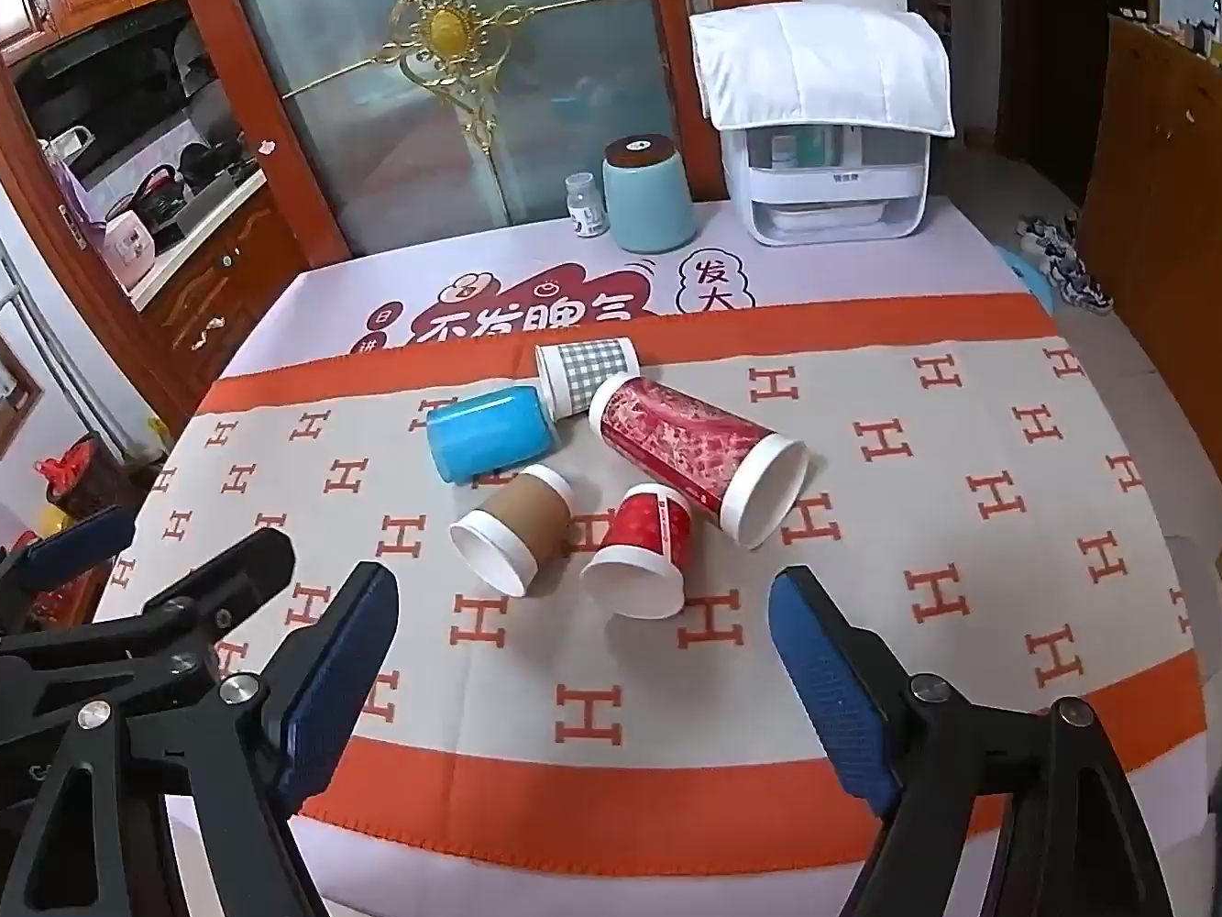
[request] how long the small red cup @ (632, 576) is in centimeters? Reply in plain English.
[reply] The maximum extent of the small red cup @ (632, 576) is roughly 10 cm.
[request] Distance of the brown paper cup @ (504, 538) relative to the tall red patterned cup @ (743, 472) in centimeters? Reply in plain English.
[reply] Between the tall red patterned cup @ (743, 472) and the brown paper cup @ (504, 538), the distance is 17 cm.
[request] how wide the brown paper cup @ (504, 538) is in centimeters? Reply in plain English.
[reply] Edge to edge, the brown paper cup @ (504, 538) spans 6 cm.
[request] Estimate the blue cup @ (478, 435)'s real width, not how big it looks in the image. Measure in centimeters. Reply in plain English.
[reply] A gripper closing on the blue cup @ (478, 435) needs an opening of about 7 cm.
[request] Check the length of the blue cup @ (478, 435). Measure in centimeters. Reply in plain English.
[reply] Taking its longest dimension, the blue cup @ (478, 435) measures about 11 cm.
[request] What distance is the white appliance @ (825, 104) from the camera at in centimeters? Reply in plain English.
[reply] The range from the camera to the white appliance @ (825, 104) is 50 cm.
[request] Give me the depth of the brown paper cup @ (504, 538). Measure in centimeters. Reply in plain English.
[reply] The brown paper cup @ (504, 538) sits 40 cm from the camera.
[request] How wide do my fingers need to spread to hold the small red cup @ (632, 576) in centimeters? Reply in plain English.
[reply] In reality, the small red cup @ (632, 576) is 6 cm wide.
